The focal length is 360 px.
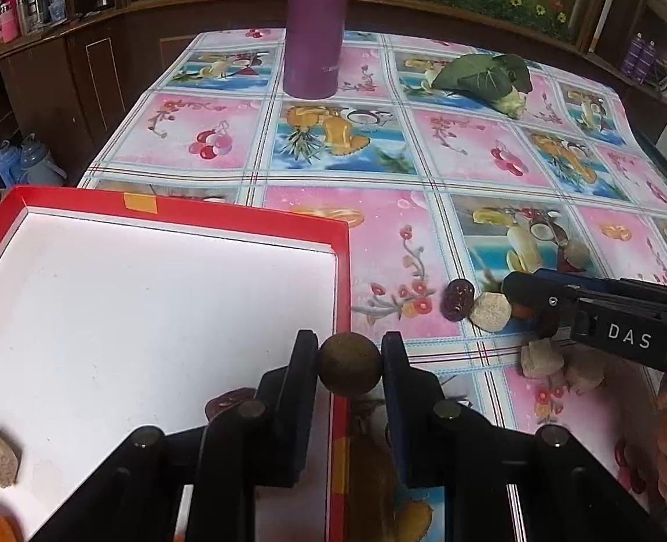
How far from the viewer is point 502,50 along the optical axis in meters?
1.024

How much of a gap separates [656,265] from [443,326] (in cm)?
27.0

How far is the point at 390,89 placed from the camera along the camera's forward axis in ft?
1.297

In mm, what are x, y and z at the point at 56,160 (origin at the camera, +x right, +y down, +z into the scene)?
(-1230, -458, 1167)

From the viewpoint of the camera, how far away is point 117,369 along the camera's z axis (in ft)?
0.518

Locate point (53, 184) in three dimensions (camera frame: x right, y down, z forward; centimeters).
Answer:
(-116.8, -33.4, 111.3)

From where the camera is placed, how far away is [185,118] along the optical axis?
312 mm

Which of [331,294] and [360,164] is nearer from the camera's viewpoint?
[331,294]

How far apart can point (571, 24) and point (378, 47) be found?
1.206 metres

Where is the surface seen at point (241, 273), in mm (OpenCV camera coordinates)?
(-54, 2, 207)

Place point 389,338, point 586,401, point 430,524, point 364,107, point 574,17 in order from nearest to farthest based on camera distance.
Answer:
point 389,338 → point 430,524 → point 586,401 → point 364,107 → point 574,17

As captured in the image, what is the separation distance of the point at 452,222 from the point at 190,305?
191 millimetres

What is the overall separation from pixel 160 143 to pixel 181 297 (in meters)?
0.174

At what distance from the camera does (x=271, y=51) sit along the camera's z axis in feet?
1.395

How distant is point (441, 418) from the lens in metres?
0.074

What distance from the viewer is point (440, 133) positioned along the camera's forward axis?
13.37 inches

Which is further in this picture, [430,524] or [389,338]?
[430,524]

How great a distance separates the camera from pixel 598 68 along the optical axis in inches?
37.86

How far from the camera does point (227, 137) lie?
303 millimetres

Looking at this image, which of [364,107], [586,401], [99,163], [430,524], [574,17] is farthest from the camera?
[574,17]

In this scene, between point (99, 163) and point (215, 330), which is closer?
point (215, 330)

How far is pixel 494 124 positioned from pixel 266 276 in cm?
33.3

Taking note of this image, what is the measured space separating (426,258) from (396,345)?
0.136 metres
